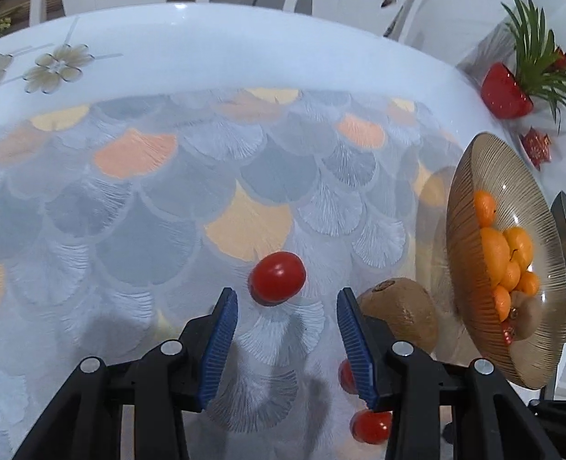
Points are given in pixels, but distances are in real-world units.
Q: Please compute the straight-line distance between point (480, 91) and point (315, 10). Tell me briefly.
A: 18.8 in or so.
Q: Point (480, 91) and point (289, 441): which of them is farther from the lens? Tell me briefly.
A: Looks like point (480, 91).
Q: How far from point (93, 36) is point (330, 164)? Tell me briefly.
A: 11.3 in
Q: Please identify which of point (330, 164) and point (199, 173) is nearest the camera. Tell me briefly.
A: Point (199, 173).
Q: Which is nearest the camera out of point (93, 36) and point (214, 456)? Tell me briefly.
A: point (214, 456)
Q: Give me the range from the camera to point (315, 10). Tell me briefly.
A: Roughly 18.6 in.
